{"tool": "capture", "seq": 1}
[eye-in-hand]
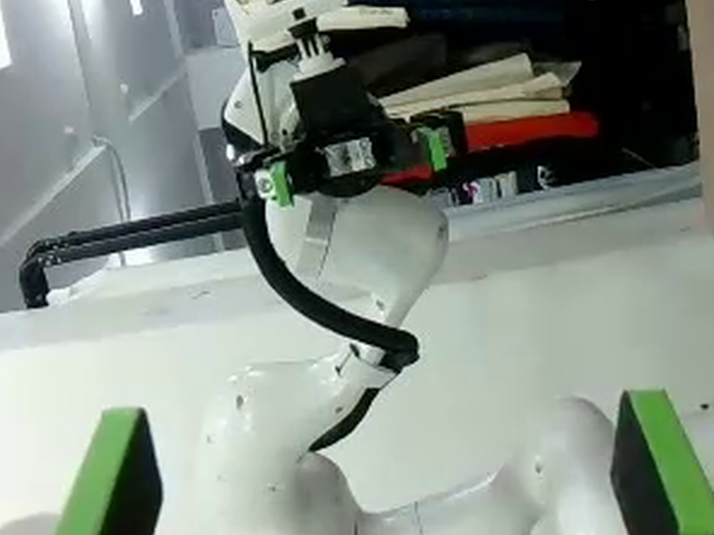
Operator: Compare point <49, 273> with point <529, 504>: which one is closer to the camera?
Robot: Point <529, 504>
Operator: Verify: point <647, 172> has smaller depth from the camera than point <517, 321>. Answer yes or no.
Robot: No
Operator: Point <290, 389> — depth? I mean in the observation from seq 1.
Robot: About 0.82 m
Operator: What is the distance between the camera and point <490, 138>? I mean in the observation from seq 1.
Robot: About 2.08 m
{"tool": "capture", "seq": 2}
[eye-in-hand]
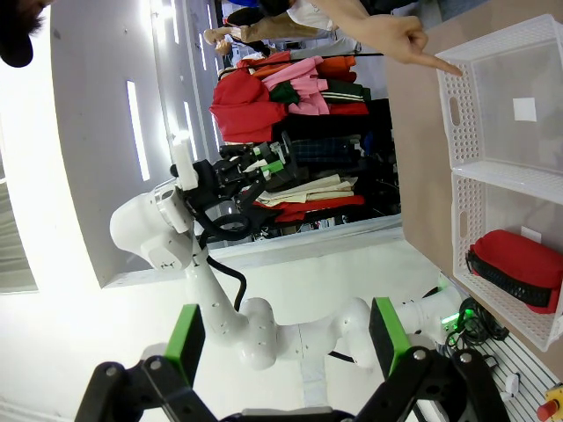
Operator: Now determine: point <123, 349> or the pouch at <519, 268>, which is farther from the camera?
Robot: Point <123, 349>
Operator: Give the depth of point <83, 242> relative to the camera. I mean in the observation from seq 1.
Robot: About 2.09 m
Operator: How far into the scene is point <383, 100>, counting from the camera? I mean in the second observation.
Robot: About 1.85 m
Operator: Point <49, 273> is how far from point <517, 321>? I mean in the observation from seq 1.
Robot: About 1.69 m
